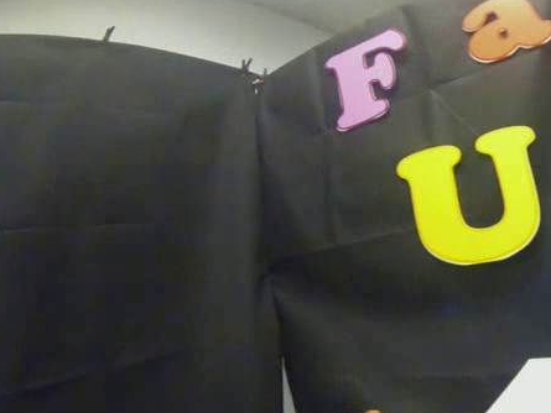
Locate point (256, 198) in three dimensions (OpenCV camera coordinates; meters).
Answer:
(-0.058, -0.030, 1.254)

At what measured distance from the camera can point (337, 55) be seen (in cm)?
123.0

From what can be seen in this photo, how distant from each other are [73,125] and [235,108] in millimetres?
549

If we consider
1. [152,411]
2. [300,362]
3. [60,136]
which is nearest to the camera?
[152,411]

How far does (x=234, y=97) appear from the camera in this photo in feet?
4.420

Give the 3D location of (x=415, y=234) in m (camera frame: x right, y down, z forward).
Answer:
(0.317, 0.066, 0.887)

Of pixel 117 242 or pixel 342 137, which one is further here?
pixel 342 137

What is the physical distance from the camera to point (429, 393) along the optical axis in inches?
30.20

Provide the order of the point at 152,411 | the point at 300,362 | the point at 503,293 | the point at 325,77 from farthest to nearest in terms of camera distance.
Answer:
the point at 325,77
the point at 300,362
the point at 152,411
the point at 503,293

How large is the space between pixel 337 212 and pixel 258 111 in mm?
581

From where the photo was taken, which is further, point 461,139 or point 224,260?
point 224,260

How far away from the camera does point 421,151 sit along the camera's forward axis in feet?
3.029

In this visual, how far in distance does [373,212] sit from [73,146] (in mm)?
792

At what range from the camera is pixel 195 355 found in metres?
0.942

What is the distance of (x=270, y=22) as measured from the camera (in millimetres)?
2644

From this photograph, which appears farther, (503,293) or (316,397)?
(316,397)

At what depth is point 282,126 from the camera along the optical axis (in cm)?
132.6

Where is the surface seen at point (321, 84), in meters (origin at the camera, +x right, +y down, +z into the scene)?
(0.121, -0.453, 1.247)

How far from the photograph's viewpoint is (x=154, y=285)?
3.135 ft

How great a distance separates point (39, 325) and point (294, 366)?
0.725 meters

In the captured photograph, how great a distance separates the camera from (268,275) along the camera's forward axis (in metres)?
1.178

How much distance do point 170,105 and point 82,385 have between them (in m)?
0.881

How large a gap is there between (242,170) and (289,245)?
308 millimetres
